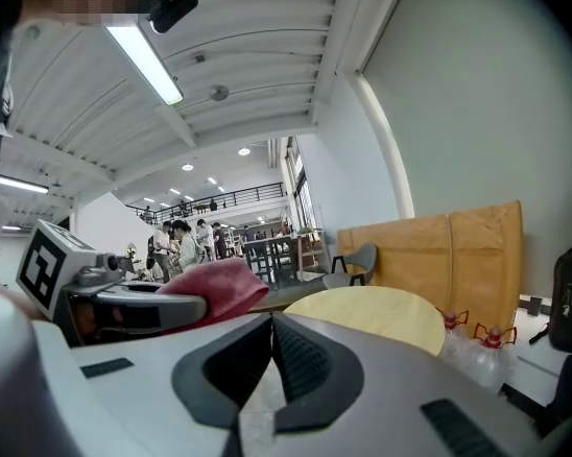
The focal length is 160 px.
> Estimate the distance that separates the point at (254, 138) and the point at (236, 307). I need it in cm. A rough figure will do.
They're about 265 cm apart.
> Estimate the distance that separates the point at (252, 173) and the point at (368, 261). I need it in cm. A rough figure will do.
They're about 416 cm apart.
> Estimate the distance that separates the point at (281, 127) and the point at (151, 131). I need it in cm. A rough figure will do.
They're about 199 cm apart.
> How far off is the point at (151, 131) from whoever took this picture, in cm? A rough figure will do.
Estimated at 164 cm.
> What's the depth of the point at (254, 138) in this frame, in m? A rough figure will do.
Maybe 2.28 m.
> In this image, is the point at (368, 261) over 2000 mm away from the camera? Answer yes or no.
No.
